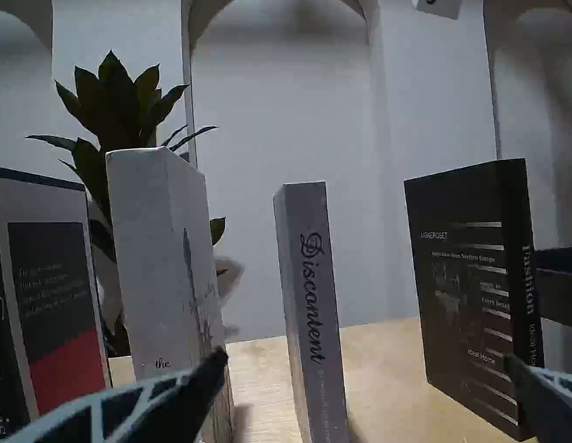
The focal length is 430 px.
Distance of point <545, 121> from the lens? Use feet.
Answer: 6.5 feet
how far is point <69, 85> from point <471, 322> in real life
Use feet.
Answer: 5.6 feet
Depth to point <16, 57>, please. Use feet.
Answer: 5.9 feet
How far from the camera would you say point <69, 85> is? Use feet.
Answer: 5.3 feet
which one closer to camera, point <471, 322> or point <235, 339>?
Answer: Point <471, 322>
